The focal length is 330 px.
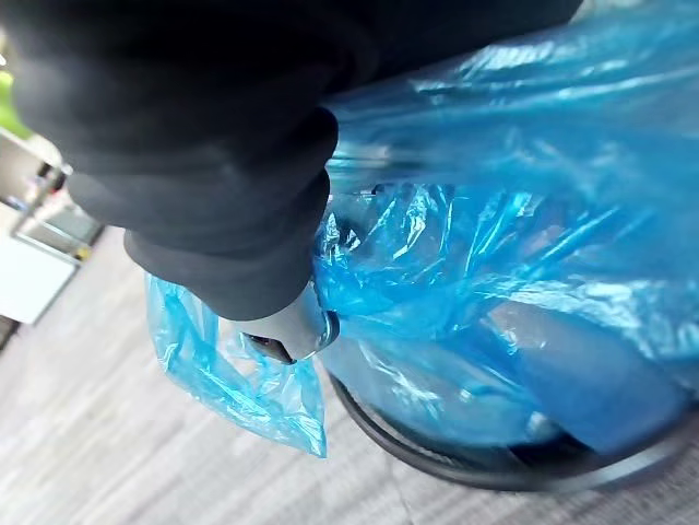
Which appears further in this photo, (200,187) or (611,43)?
(611,43)

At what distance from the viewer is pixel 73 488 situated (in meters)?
0.994

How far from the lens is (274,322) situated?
0.336 ft

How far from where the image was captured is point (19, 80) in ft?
0.250

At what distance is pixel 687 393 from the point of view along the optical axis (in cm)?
12.4

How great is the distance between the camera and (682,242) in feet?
0.346

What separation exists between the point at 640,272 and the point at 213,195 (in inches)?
5.90

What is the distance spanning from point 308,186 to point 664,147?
0.368 feet

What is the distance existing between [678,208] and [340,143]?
0.378 ft

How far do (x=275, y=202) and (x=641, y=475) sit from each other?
0.585 feet

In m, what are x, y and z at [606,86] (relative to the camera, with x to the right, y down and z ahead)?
(0.086, -0.060, 0.105)

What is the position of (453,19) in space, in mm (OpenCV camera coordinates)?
(39, -87, 113)

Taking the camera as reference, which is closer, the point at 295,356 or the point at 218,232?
the point at 218,232

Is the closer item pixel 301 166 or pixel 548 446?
pixel 301 166

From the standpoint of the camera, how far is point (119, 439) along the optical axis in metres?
0.977

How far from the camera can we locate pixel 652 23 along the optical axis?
0.091 m

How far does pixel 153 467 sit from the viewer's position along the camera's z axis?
854 millimetres
